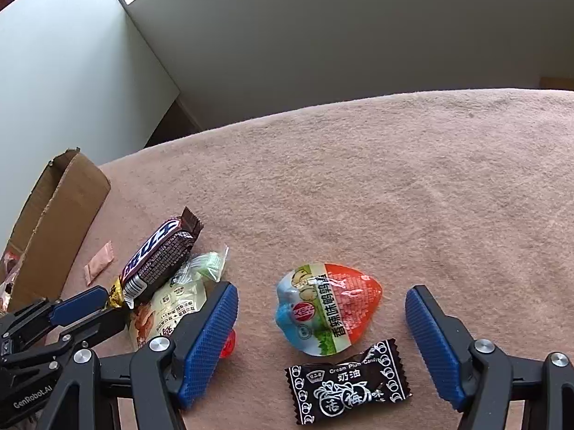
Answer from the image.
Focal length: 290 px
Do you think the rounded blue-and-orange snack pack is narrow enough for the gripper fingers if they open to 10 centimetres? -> Yes.
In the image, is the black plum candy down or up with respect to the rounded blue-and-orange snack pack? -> Down.
